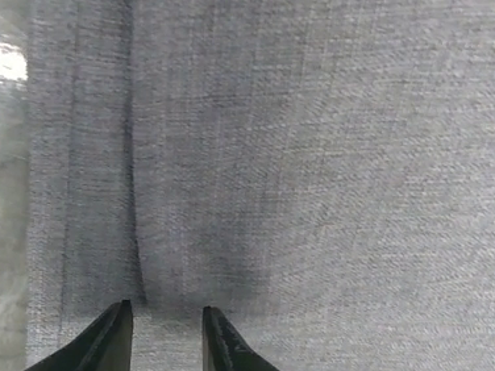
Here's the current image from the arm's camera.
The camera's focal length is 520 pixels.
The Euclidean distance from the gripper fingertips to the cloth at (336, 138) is 2.6 inches.
